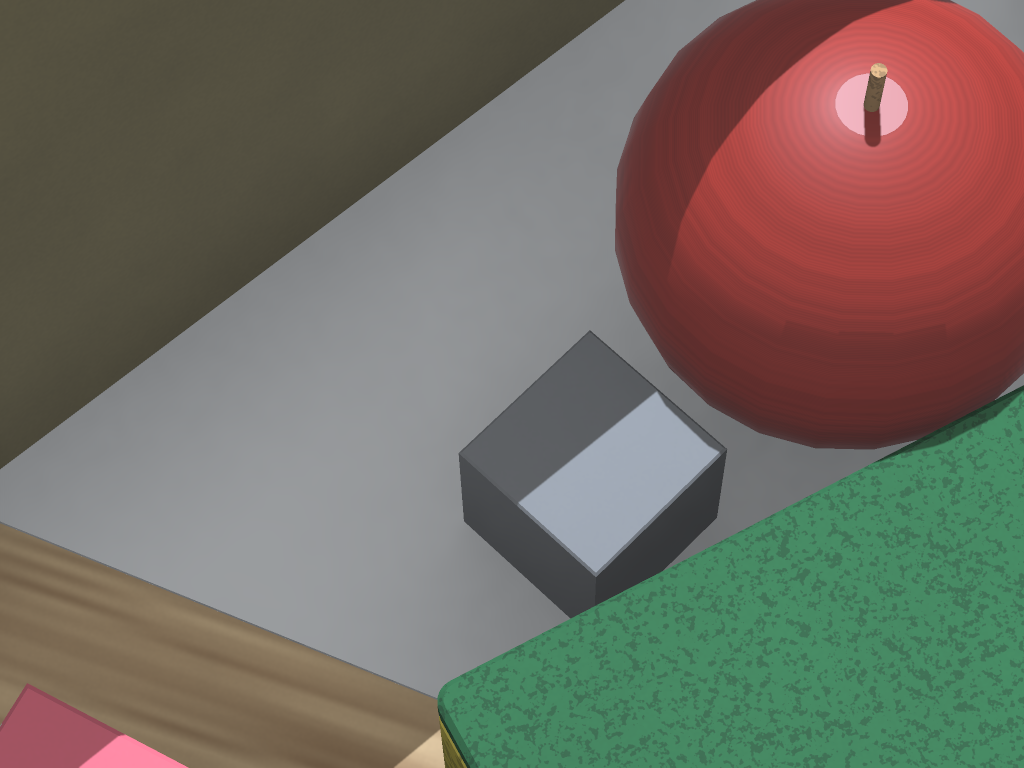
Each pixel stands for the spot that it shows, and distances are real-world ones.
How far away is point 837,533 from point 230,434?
0.112 m

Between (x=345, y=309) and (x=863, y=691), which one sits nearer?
(x=863, y=691)

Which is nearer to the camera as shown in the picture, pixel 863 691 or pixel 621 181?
pixel 863 691

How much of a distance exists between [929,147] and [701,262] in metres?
0.039

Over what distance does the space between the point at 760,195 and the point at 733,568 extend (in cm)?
5.8

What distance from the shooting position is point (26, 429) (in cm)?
46.5

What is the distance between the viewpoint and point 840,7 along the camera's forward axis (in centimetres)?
42.8

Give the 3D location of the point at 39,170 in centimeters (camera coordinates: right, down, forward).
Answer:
(-7.1, -3.2, 40.6)

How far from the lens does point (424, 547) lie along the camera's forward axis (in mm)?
462

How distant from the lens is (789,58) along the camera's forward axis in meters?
0.421

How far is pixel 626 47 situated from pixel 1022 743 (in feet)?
0.526

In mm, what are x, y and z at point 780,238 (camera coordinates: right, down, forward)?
(41, -22, 413)

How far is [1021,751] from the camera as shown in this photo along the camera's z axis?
1.337ft

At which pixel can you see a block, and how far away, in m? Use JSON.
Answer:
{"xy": [591, 479], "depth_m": 0.434}

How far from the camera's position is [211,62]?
1.371ft

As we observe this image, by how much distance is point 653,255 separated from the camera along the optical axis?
42.9cm

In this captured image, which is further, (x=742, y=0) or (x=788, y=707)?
(x=742, y=0)

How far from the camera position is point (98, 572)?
46.2cm
